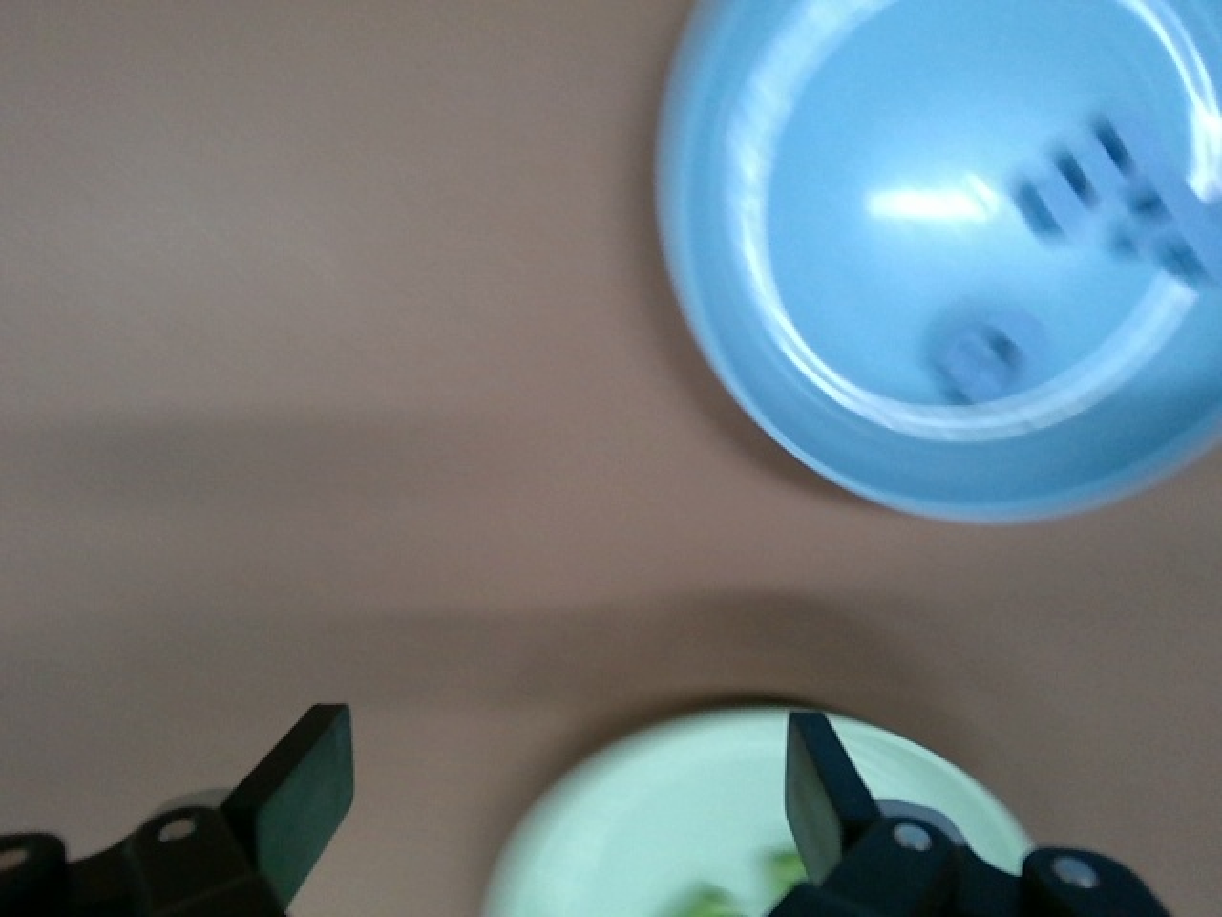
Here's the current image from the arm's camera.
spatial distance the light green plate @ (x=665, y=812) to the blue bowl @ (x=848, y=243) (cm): 21.3
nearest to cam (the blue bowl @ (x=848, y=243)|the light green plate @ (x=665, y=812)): blue bowl
